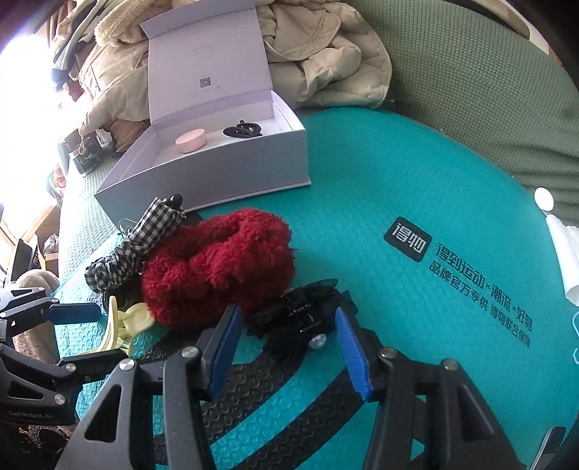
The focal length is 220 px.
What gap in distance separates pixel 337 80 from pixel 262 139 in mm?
310

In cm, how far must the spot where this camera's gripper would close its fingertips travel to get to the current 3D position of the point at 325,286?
2.6

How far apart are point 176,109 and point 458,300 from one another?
1.527 feet

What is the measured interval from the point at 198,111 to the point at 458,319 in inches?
17.59

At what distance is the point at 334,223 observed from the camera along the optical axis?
0.19 meters

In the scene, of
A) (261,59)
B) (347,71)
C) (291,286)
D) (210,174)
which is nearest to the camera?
(291,286)

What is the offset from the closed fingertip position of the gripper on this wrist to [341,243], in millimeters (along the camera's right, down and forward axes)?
(43, -41, 47)

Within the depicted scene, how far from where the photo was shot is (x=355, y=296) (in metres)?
0.15

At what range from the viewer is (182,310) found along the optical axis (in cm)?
12.3

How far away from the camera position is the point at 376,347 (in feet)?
0.26

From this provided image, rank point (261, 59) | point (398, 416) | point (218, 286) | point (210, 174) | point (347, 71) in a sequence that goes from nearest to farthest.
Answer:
point (398, 416) < point (218, 286) < point (210, 174) < point (261, 59) < point (347, 71)

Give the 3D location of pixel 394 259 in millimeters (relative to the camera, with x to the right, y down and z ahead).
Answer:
(85, 8, 164)

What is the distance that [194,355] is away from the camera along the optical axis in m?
0.07

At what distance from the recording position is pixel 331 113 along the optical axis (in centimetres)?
34.8

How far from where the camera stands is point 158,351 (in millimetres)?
132

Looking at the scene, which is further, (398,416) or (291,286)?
(291,286)

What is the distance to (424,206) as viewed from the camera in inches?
7.71

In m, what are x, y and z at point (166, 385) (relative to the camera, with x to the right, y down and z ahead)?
(-0.040, 0.045, 0.055)

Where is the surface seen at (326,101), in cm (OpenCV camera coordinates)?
(7.8, -29.3, 36.3)

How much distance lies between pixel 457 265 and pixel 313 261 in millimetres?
131

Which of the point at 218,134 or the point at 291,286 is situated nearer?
the point at 291,286

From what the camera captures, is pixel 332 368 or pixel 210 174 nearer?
pixel 332 368

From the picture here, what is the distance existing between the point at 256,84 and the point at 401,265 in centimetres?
35.7

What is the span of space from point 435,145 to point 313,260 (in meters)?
0.31

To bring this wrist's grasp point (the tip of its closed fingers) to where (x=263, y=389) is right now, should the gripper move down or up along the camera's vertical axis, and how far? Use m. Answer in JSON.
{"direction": "down", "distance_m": 0.050}

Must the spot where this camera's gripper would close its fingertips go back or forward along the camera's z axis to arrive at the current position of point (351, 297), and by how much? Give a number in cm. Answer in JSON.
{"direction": "forward", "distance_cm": 2.0}

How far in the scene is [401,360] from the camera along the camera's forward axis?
6.9 cm
